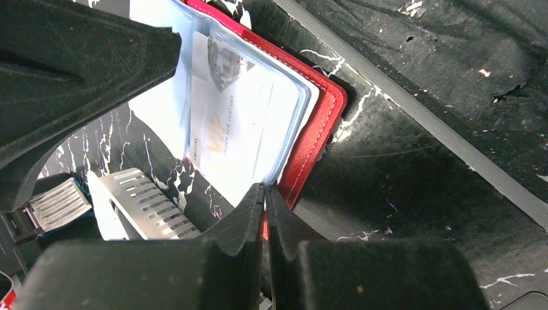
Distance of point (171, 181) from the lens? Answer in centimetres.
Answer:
~23.8 centimetres
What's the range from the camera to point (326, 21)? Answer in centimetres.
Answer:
~11.6 centimetres
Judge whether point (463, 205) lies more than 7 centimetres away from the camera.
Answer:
Yes
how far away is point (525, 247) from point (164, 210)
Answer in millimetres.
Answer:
~224 millimetres
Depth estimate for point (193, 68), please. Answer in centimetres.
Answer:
~14.6 centimetres
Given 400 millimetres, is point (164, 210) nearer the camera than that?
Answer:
Yes
